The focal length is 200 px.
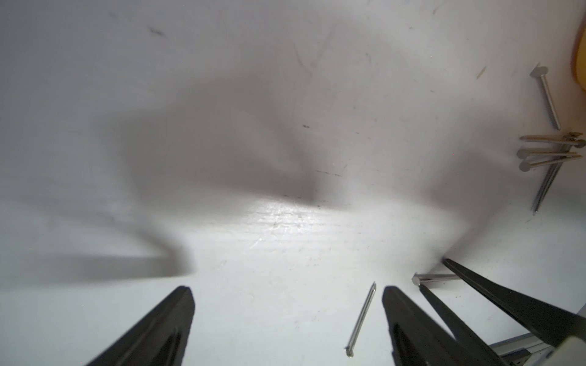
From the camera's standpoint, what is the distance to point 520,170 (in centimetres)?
16.9

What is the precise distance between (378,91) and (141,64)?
0.324ft

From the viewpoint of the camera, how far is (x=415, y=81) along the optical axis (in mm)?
105

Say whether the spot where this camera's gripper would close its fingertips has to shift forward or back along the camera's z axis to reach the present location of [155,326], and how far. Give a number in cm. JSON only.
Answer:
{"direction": "back", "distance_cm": 2.4}

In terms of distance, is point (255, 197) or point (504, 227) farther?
point (504, 227)

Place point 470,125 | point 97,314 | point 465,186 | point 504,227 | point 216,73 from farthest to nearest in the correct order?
point 504,227, point 465,186, point 470,125, point 97,314, point 216,73

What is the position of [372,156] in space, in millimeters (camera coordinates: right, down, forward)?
(46, -12, 114)

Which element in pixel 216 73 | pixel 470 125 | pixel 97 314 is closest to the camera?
pixel 216 73

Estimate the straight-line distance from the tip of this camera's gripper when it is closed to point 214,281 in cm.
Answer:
4.5

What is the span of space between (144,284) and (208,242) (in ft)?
0.12

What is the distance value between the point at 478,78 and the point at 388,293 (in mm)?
123

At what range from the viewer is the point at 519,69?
0.12 meters

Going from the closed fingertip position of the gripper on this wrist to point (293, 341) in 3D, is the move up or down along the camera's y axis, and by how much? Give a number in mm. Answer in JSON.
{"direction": "down", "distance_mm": 66}

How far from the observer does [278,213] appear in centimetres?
10.9

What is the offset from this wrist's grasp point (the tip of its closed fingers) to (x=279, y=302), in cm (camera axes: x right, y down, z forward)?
(-0.7, 2.6, 4.0)

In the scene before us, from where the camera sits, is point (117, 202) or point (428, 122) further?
point (428, 122)

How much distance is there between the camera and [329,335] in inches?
6.67

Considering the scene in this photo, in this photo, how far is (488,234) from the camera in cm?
19.1

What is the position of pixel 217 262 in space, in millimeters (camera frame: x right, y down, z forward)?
(-39, 42, 110)

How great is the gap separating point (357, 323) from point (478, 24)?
20.6cm

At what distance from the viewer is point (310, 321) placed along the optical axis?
15.4 centimetres

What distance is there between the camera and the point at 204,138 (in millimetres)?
85

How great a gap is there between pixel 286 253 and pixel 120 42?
0.11 m

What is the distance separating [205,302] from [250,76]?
0.11m

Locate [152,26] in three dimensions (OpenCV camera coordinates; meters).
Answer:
(-0.045, -0.047, 0.067)

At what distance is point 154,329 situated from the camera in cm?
7.1

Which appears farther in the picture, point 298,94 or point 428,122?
point 428,122
